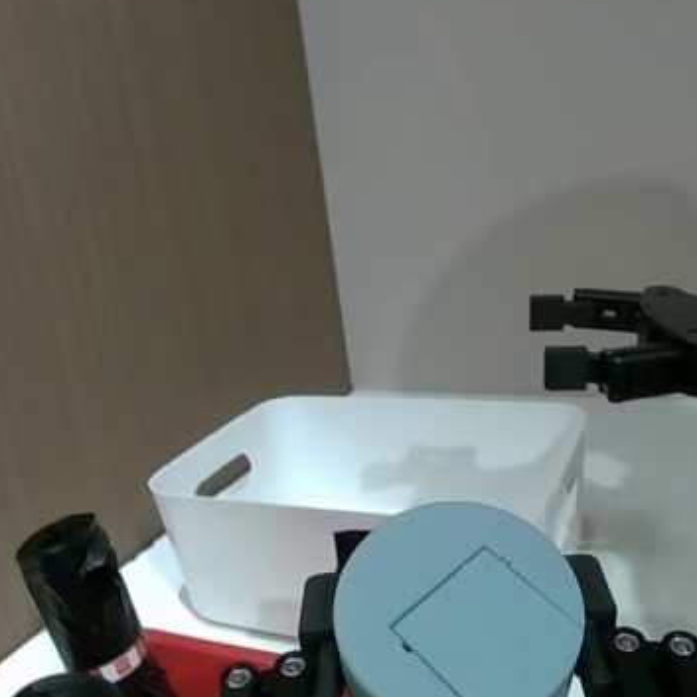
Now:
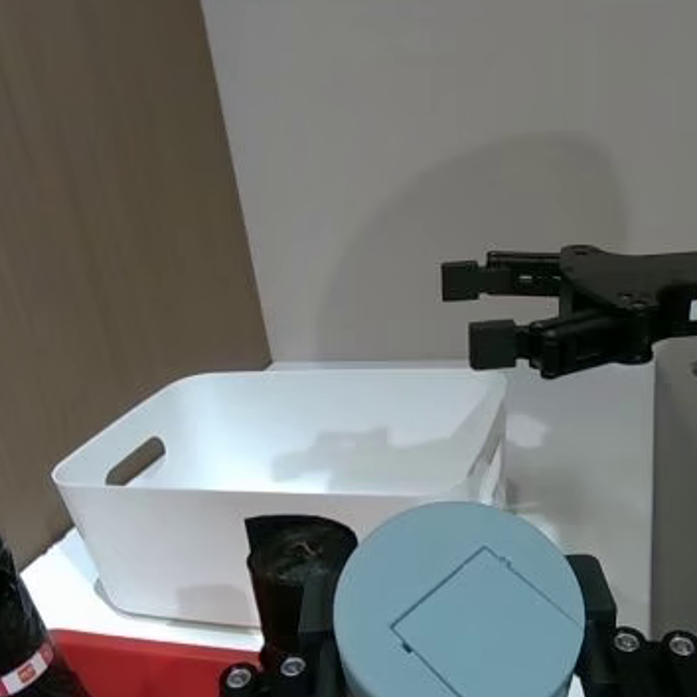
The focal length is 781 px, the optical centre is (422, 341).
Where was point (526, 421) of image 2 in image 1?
[605, 461]
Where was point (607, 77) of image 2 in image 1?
out of view
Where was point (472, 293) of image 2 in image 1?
[558, 324]
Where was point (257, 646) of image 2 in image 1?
hidden
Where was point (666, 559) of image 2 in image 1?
out of view
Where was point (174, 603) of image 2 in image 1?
[254, 614]
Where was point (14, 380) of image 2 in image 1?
[117, 393]
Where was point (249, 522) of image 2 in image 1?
[338, 536]
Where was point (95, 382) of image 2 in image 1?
[189, 399]
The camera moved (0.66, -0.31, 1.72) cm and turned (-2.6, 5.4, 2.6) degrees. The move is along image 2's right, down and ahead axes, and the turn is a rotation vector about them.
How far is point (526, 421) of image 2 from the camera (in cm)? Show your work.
In image 1: (605, 461)
Lens distortion: small
Corrected for the turn = (605, 461) rotated by (2.6, -5.4, -2.6) degrees = (532, 417)
Shift in x = 532 - 526 = 6 px, too small to triangulate
Depth by eye ~ 79.6 cm
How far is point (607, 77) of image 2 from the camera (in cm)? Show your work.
In image 1: out of view, so can't triangulate
Depth by eye ~ 82.4 cm
